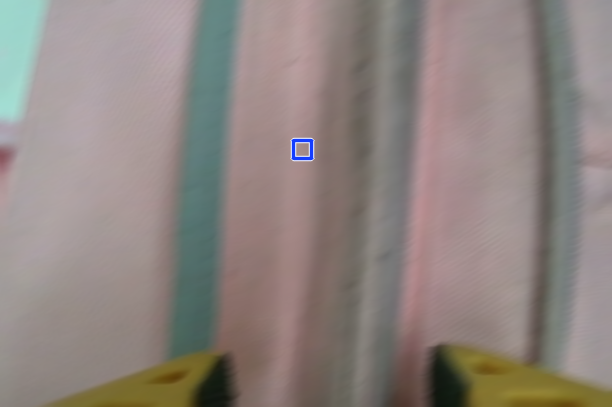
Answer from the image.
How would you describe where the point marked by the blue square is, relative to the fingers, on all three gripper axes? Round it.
0.01 metres to the left; 0.01 metres up; 0.09 metres forward.
